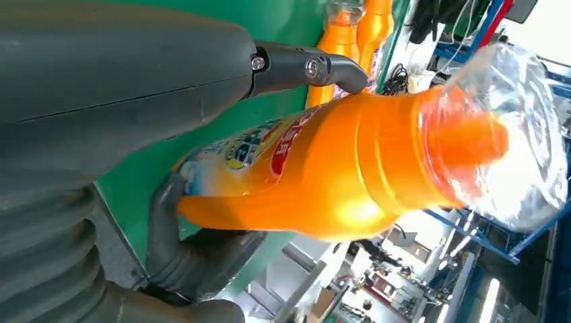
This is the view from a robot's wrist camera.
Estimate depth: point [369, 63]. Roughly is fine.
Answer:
Approximately 0.55 m
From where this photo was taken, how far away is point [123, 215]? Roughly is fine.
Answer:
Approximately 0.31 m
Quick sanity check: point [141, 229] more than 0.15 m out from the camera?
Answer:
Yes
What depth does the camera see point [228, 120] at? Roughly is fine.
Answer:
Approximately 0.39 m
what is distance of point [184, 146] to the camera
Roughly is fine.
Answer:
Approximately 0.34 m
